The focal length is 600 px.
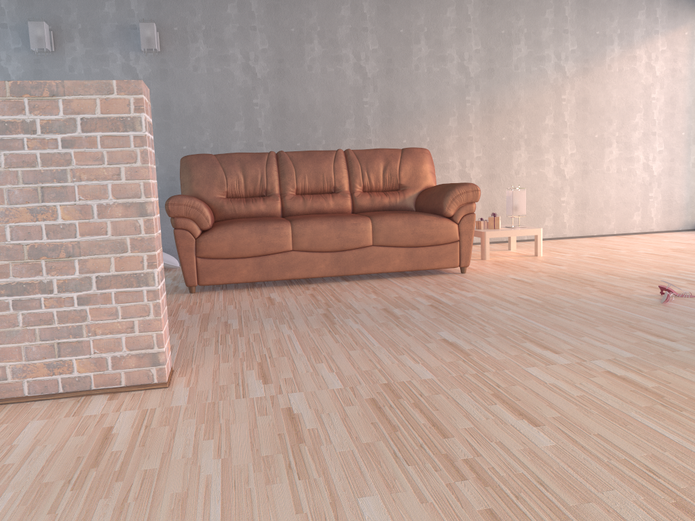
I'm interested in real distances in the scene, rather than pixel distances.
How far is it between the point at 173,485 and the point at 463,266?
322cm

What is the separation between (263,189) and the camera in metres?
4.69

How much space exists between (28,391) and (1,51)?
14.0 feet

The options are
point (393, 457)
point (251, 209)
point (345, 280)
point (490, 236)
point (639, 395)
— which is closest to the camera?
point (393, 457)

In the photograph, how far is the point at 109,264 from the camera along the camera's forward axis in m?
2.04

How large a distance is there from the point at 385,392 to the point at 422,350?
51 cm

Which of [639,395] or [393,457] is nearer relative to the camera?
[393,457]

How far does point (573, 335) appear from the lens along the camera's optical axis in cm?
259

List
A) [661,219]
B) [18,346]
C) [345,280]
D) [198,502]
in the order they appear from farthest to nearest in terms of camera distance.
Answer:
[661,219], [345,280], [18,346], [198,502]

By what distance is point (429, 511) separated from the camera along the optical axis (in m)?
1.27

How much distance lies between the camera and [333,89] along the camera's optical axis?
5733 mm

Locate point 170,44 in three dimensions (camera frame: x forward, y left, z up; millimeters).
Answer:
(5396, 1585, 1938)

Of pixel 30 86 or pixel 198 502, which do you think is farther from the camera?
pixel 30 86

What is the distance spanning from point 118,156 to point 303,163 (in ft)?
9.27

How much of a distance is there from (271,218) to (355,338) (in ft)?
6.31

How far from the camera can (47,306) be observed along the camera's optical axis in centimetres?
202

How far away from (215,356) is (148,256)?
610mm

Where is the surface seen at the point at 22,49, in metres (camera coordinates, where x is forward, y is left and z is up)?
(5.16, 2.79, 1.81)

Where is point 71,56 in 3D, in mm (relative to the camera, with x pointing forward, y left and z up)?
(5250, 2406, 1779)

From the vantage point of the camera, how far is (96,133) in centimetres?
198

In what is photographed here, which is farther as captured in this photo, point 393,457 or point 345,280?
point 345,280

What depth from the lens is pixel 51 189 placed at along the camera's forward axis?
6.48ft

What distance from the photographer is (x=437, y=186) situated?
15.4 ft
